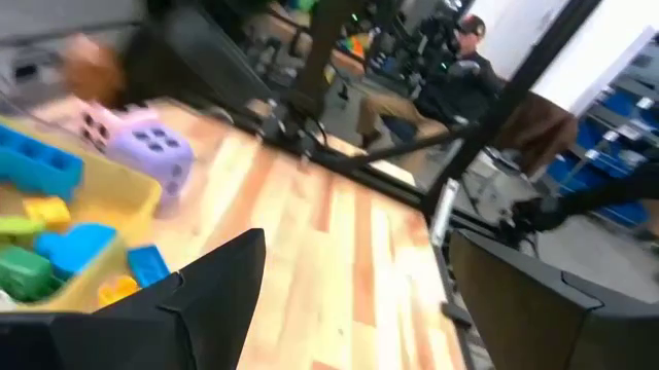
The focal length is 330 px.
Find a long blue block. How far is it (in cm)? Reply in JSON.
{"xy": [42, 169], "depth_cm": 35.6}
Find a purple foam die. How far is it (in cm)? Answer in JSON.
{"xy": [147, 148], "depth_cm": 41.0}
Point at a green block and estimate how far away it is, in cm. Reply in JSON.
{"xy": [26, 270], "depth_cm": 27.5}
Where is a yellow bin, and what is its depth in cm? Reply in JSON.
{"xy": [117, 193], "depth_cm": 40.6}
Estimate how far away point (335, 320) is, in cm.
44.4
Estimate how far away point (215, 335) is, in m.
0.07
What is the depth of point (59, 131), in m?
0.48
